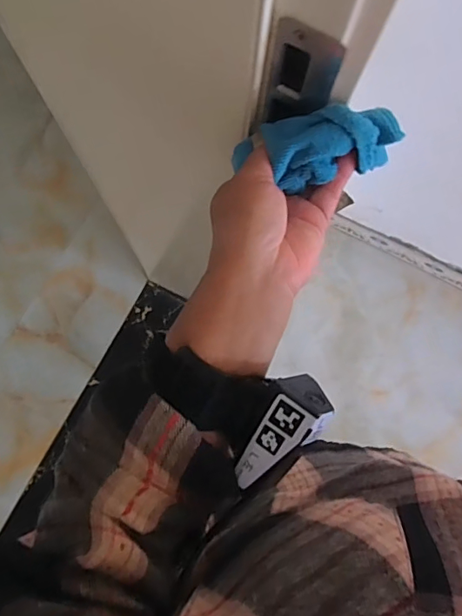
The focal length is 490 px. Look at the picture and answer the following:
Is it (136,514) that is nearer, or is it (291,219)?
(136,514)

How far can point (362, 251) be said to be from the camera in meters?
1.379

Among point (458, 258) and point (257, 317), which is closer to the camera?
point (257, 317)

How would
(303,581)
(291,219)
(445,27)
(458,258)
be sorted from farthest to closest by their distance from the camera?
1. (458,258)
2. (445,27)
3. (291,219)
4. (303,581)

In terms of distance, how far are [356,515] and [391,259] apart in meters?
1.198

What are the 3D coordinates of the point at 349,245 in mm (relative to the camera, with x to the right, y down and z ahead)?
(338, -186, 1374)

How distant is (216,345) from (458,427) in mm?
1237

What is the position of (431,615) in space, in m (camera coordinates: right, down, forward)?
(0.086, 0.127, 0.222)

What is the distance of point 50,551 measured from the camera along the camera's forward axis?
0.861ft

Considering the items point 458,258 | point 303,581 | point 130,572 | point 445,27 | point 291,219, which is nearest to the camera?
point 303,581

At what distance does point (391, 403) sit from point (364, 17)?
126.0 cm

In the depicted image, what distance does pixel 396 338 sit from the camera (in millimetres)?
1308

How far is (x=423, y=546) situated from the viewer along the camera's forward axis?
25.1 cm

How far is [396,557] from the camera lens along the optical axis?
24.0 cm

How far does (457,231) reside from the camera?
3.672 feet

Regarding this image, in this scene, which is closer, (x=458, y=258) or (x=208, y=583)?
(x=208, y=583)

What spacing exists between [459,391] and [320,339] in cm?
39.4

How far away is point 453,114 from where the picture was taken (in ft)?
3.042

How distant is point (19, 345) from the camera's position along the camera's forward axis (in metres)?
1.309

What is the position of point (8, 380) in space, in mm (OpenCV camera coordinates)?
(-563, 172, 1303)

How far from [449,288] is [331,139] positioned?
4.078 feet

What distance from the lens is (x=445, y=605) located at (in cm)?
22.4

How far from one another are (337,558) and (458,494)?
0.091 m
